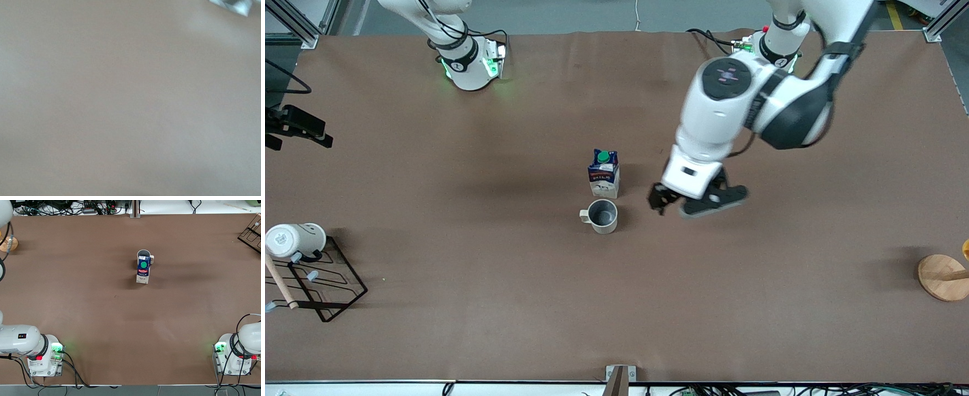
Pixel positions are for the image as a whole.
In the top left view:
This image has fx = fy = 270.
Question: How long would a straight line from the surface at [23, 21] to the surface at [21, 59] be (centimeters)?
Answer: approx. 6.6 cm

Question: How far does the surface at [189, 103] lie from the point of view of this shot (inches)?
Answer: approx. 19.1 in

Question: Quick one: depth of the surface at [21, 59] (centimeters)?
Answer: approx. 44.2 cm

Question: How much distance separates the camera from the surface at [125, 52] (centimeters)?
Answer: approx. 47.3 cm

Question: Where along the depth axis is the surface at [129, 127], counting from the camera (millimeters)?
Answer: approx. 464 mm

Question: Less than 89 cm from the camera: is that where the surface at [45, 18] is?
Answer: yes

